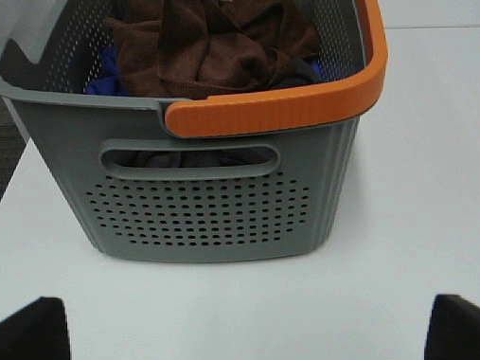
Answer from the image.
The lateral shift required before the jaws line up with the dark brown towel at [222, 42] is 1.9 centimeters left.
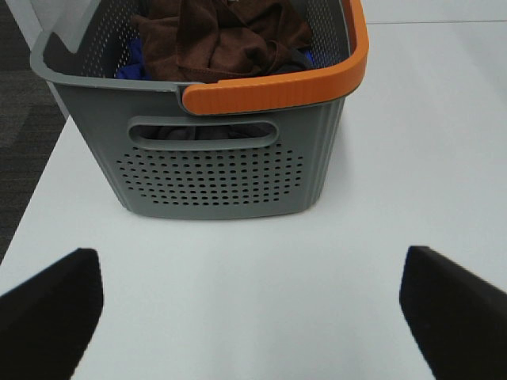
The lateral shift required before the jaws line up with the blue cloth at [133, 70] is 13.3 centimeters left.
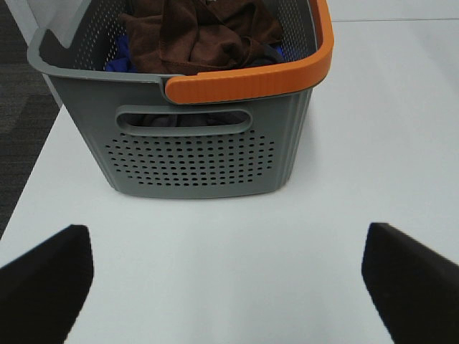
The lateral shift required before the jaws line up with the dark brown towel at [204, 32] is 2.4 centimeters left.
